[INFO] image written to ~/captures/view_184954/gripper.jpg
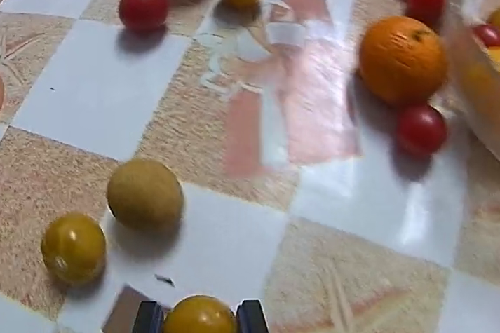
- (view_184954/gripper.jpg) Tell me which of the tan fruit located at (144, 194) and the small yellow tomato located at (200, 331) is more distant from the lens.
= tan fruit
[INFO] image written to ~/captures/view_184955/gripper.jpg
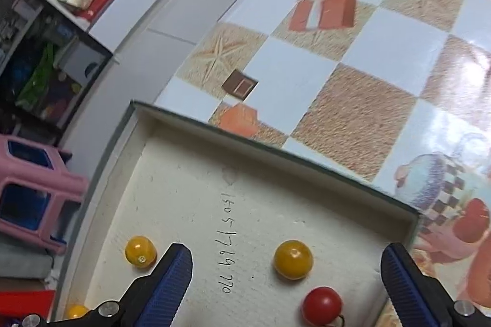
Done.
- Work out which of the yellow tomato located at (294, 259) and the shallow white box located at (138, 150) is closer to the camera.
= yellow tomato
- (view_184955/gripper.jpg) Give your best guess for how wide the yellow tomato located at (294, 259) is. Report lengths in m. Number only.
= 0.021
